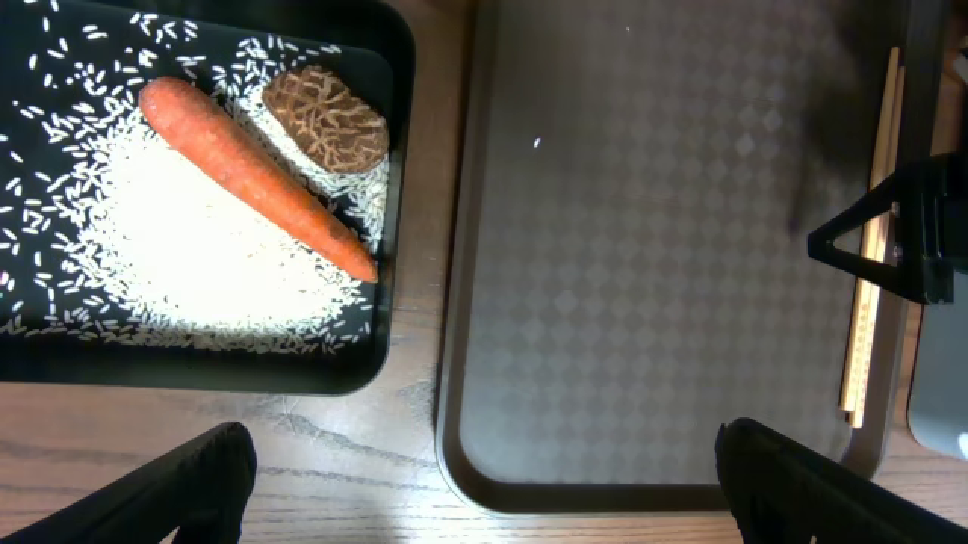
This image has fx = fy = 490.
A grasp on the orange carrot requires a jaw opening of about 23 millimeters.
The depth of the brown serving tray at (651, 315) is 300 millimeters.
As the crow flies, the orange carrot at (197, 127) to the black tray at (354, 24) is 92 millimeters.
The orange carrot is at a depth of 222 millimeters.
